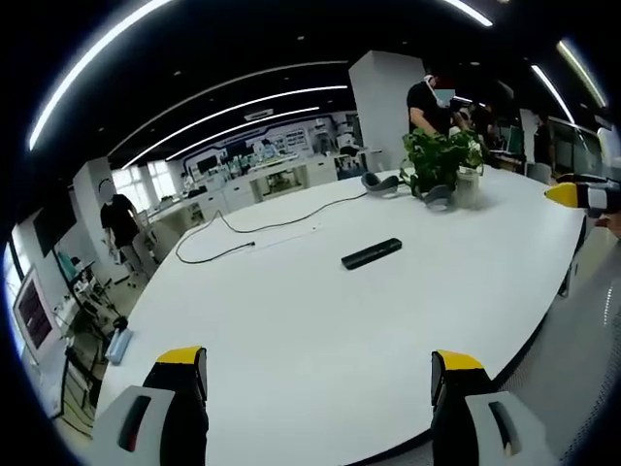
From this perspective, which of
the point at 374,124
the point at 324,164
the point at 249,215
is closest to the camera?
the point at 249,215

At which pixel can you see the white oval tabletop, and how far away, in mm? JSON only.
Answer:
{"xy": [291, 340], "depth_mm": 302}

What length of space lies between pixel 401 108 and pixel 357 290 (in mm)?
3054

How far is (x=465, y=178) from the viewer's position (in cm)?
52.4

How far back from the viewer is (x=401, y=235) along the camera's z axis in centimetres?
50.5

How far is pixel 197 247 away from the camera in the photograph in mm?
753

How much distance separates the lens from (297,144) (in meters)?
5.293

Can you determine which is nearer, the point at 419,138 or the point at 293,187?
the point at 419,138

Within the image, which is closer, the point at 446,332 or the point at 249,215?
the point at 446,332

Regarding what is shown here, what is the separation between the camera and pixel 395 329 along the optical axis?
0.277 meters

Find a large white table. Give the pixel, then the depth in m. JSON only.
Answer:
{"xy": [320, 330], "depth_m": 0.309}

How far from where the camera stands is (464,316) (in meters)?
0.255

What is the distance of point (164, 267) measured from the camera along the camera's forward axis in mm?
657

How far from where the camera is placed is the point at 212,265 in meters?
0.576

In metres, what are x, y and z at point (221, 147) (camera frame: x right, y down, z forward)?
(-2.815, -2.892, 4.828)

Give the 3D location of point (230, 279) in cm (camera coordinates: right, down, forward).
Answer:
(-23.3, 7.8, 49.1)

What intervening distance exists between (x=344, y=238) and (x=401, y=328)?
0.320m

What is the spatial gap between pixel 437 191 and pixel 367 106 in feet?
10.424

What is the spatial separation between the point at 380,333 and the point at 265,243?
18.22 inches
